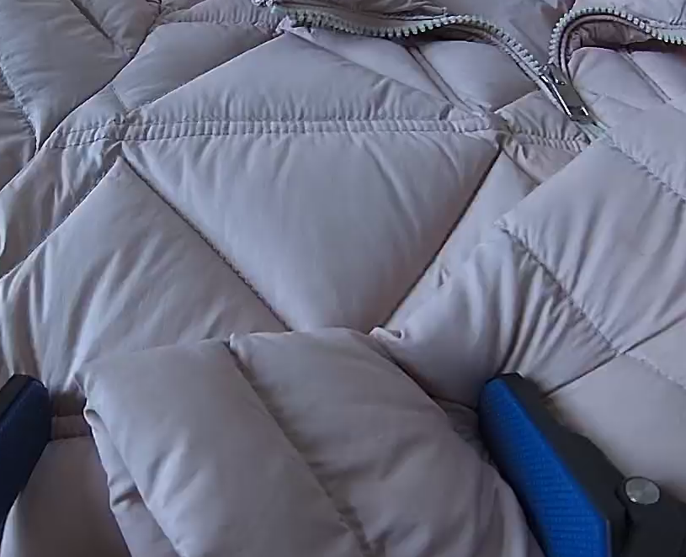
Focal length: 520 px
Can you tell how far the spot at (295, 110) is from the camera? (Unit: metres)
0.136 metres.
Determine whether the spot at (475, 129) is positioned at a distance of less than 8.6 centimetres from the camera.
No.
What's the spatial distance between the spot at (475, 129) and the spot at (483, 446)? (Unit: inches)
3.4 inches.
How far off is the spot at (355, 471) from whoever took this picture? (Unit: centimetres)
7.4 centimetres.
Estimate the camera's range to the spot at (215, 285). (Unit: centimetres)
10.6 centimetres.
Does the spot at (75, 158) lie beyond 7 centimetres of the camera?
Yes.
